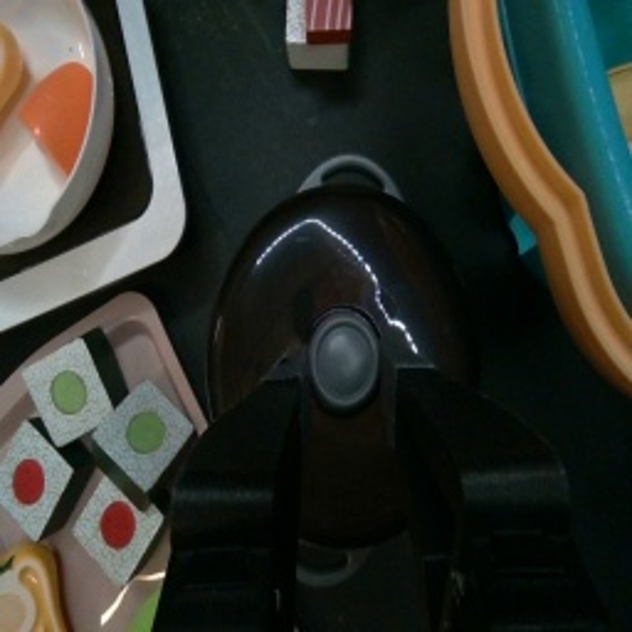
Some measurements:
the spot at pixel (423, 512) or the spot at pixel (490, 248) in front	the spot at pixel (423, 512)
depth reading for the spot at pixel (114, 588)	0.22 metres
distance the spot at pixel (425, 87) to the spot at pixel (265, 499)	0.22 metres
depth to the spot at pixel (425, 87)	0.24 metres
Distance (the spot at pixel (490, 248), the spot at pixel (114, 588))	0.26 metres
